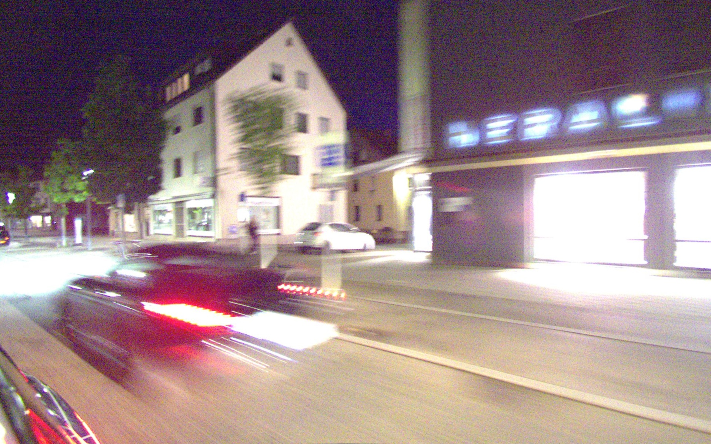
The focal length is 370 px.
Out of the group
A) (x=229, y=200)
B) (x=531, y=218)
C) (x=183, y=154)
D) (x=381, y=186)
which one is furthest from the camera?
(x=381, y=186)

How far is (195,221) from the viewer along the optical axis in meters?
24.3

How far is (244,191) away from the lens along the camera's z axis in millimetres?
22254

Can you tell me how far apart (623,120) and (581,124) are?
86cm

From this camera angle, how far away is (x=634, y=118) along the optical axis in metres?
8.64

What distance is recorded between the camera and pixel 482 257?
10.7 meters

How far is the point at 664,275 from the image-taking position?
838 centimetres

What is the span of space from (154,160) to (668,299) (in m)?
19.2

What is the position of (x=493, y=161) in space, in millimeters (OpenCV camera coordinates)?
(3834, -1543, 9905)

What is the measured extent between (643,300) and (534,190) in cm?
431

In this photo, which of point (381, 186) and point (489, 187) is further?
point (381, 186)

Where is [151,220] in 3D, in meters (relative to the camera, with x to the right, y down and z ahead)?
(-15.76, -0.02, 29.38)

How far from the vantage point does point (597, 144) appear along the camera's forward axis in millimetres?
8600

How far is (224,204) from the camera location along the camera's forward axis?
21380mm

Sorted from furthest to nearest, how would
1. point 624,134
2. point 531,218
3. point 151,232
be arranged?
point 151,232 > point 531,218 > point 624,134

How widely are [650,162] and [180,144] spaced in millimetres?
24814

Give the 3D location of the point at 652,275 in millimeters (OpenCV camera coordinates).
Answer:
(6942, 1229, 8486)

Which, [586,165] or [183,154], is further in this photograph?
[183,154]

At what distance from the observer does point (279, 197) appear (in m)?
24.0

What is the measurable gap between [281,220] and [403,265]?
14.0 meters

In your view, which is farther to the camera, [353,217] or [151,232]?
[353,217]

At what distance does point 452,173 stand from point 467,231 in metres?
1.75

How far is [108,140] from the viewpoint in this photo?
16934mm
